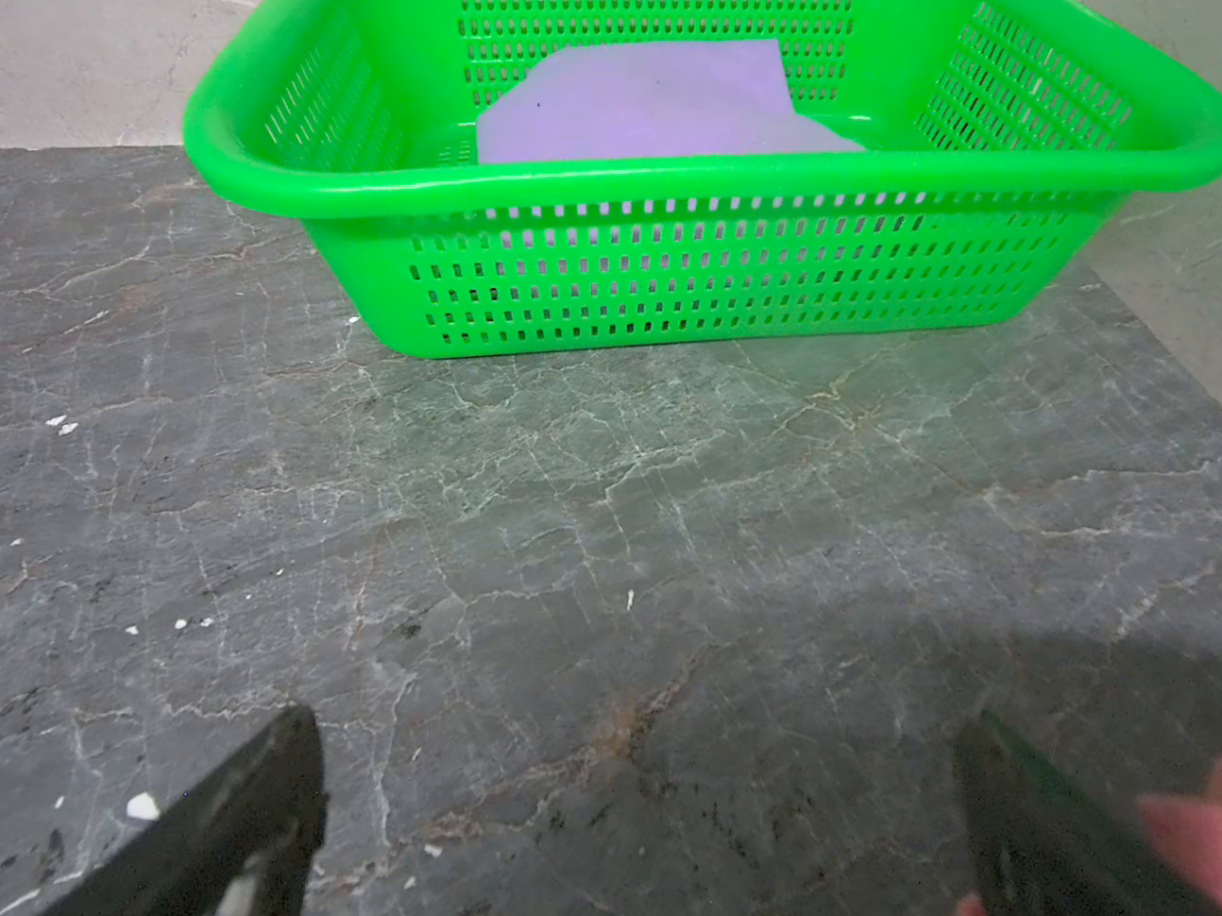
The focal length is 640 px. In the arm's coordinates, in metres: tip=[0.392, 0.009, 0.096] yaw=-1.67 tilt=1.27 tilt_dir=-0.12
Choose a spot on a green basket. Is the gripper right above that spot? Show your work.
Green basket: pixel (1017, 111)
Spot straight below the gripper: (624, 870)
Offset right in the picture ≈ 0.191 m
Offset up in the picture ≈ 0.275 m
Picture right, in the arm's axes = (cos(yaw), sin(yaw)) = (cos(-1.67), sin(-1.67)) = (-0.099, -0.995)
Picture up, in the arm's axes = (-sin(yaw), cos(yaw)) = (0.995, -0.099)
Move = offset right × picture right + offset up × picture up = 0.191 × (-0.099, -0.995) + 0.275 × (0.995, -0.099) = (0.255, -0.217) m
Target = tip + move = (0.392, 0.009) + (0.255, -0.217) = (0.647, -0.208) m
Length of the move = √(0.255² + (-0.217)²) = 0.335 m
Lined up (within 0.02 m)? 0.335 ≥ 0.02, so no
